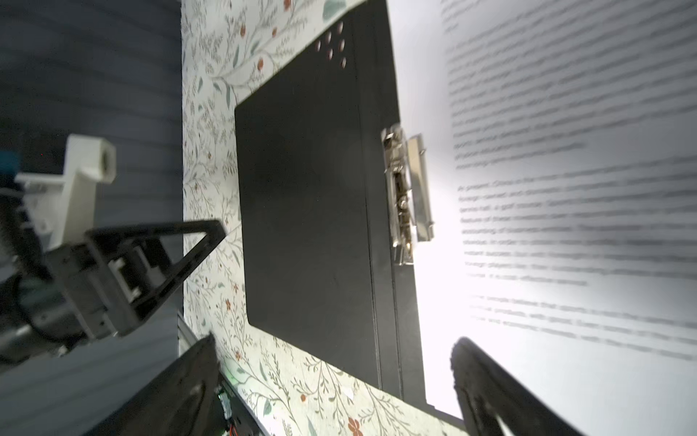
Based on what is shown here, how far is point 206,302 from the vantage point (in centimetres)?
48.2

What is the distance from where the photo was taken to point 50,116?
444 millimetres

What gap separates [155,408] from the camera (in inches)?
2.41

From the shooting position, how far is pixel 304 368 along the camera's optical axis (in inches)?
10.95

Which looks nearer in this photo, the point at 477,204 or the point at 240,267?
the point at 477,204

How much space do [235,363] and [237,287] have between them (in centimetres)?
12.2

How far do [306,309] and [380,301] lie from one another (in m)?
0.10

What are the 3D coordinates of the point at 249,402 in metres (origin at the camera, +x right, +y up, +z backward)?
(-0.132, -0.271, -0.372)

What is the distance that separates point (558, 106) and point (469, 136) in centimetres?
4.2

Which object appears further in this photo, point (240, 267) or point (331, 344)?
point (240, 267)

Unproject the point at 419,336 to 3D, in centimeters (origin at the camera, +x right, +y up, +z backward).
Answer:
(6.2, -8.6, -18.1)

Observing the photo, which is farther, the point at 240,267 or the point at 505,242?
the point at 240,267

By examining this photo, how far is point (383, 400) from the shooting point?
20.6 cm

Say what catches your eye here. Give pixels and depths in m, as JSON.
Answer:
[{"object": "silver clip", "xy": [409, 193], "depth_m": 0.182}]

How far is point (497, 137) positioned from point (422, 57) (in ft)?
0.25

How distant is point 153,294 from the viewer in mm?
168

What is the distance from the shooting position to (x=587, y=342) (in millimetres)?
123

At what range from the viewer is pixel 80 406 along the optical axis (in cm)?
51.9
